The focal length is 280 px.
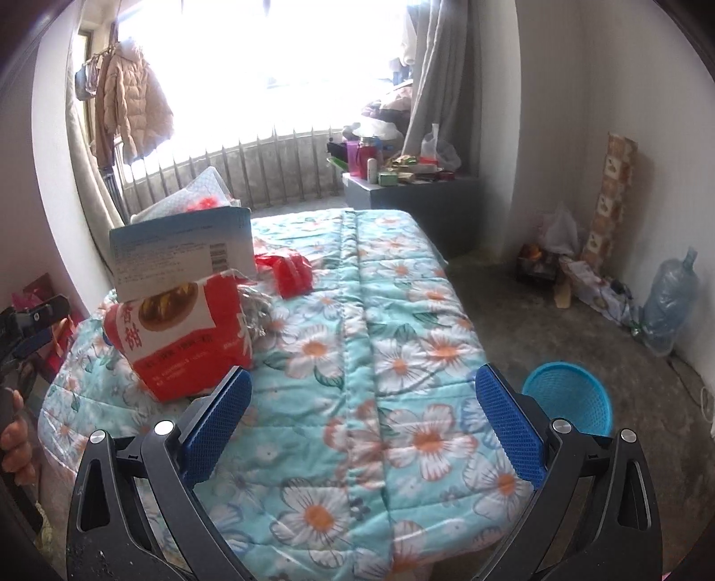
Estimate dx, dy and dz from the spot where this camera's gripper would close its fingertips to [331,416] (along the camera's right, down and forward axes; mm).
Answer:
(-27, 62, 76)

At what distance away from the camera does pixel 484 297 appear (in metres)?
1.070

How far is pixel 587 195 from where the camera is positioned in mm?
1086

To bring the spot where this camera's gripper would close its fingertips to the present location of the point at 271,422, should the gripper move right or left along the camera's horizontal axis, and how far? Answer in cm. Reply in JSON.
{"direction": "left", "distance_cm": 7.7}

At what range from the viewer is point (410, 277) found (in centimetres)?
36.6

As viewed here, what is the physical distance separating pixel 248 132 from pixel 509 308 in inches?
86.56

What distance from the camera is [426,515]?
0.464ft

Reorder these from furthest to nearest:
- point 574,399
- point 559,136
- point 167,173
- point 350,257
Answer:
point 167,173
point 559,136
point 574,399
point 350,257

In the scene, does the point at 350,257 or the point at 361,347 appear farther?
the point at 350,257

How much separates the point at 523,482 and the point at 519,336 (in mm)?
858

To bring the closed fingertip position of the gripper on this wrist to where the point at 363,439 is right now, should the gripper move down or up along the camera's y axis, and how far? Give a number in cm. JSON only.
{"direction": "down", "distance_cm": 7.5}

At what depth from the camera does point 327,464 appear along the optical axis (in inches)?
6.77

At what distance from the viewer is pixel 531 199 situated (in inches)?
43.34

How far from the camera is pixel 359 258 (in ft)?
1.331

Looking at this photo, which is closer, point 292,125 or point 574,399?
point 574,399

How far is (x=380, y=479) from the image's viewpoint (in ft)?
0.541

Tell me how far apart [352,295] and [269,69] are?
7.892 ft

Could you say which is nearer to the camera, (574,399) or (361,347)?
(361,347)

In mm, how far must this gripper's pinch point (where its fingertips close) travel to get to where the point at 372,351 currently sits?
138

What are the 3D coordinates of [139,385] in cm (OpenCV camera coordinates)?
(-24.3, 9.9, 21.1)

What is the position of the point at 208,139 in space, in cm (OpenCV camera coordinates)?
(-127.5, -126.3, 172.2)

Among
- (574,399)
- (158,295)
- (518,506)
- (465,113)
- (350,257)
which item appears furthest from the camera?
(465,113)

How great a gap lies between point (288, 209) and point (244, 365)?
2100mm

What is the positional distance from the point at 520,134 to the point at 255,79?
6.742ft

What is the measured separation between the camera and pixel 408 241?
44.9 centimetres

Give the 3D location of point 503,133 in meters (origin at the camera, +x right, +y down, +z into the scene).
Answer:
(0.646, -0.741, 0.989)

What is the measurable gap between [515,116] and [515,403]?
4.241 ft
